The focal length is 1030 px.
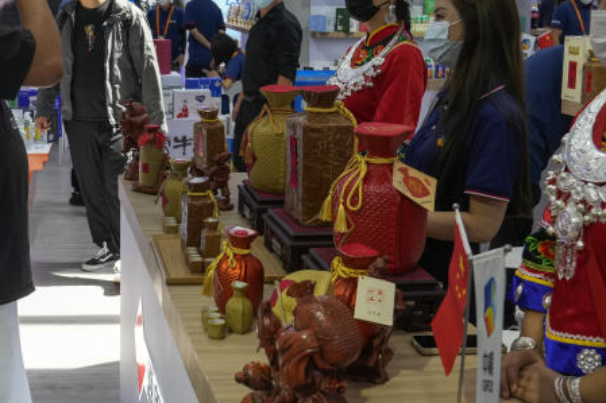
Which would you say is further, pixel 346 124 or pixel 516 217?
pixel 516 217

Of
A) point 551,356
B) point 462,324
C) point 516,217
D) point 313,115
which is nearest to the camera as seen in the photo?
point 462,324

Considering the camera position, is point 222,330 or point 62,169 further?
point 62,169

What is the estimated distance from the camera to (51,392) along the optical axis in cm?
389

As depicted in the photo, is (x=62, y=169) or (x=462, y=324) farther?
(x=62, y=169)

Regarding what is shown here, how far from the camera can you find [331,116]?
7.24ft

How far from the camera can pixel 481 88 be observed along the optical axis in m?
2.43

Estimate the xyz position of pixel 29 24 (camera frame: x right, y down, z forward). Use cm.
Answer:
(-56, -37, 208)

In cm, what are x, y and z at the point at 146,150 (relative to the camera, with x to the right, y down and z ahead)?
(-50, -16, 324)

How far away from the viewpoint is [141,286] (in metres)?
2.90

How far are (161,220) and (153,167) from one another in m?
0.40

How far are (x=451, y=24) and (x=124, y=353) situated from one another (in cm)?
164

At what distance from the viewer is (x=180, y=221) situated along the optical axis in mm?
2545

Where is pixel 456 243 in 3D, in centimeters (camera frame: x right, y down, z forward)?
(20, 6, 140)

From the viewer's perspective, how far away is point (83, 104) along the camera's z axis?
5.32m

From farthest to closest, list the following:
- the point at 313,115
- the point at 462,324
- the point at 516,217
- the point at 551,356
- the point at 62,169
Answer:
1. the point at 62,169
2. the point at 516,217
3. the point at 313,115
4. the point at 551,356
5. the point at 462,324

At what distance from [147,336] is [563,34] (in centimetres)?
646

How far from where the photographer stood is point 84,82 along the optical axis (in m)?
5.30

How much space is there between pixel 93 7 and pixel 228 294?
11.9ft

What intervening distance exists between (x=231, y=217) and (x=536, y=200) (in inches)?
33.9

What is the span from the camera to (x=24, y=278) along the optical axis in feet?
7.33

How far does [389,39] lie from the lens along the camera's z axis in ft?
10.2

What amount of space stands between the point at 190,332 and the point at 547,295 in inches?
24.8
